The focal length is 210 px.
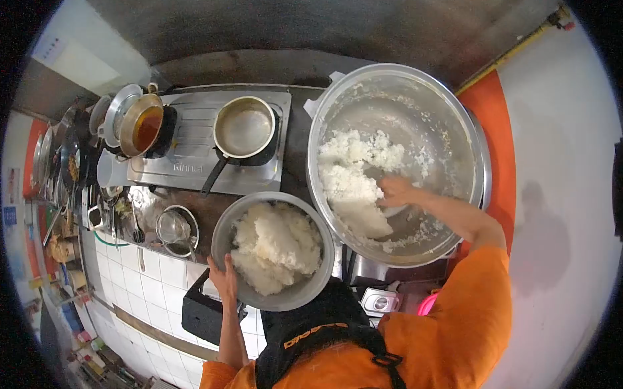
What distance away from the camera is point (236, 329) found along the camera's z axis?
439 millimetres

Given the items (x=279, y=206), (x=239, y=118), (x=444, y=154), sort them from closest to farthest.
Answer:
1. (x=444, y=154)
2. (x=239, y=118)
3. (x=279, y=206)

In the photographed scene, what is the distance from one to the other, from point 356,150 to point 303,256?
1.170 feet

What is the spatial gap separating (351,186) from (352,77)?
249 mm

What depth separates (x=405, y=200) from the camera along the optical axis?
0.482 m

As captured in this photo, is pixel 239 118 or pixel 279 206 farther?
pixel 279 206

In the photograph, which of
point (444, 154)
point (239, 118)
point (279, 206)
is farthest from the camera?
point (279, 206)

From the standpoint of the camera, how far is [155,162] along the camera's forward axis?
632 mm

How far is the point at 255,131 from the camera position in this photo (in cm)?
63.2

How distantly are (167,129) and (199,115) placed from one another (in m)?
0.152

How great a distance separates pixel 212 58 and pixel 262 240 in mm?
933

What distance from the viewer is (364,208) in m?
0.451

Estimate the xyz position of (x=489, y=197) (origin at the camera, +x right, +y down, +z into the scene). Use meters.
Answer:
(0.520, 0.014, 0.432)

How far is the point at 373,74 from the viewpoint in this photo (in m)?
0.407

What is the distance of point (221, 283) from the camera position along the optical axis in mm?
491

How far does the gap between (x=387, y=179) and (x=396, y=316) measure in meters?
0.372

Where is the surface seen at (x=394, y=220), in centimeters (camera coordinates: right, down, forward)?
(26.8, 8.5, 62.7)

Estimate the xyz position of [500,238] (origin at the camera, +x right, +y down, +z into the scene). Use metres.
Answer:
(0.360, 0.088, 0.259)

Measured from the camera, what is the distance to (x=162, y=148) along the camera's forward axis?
635 mm

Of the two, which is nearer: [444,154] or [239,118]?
[444,154]

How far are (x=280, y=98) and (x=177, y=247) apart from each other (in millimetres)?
694

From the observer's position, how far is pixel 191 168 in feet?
2.135
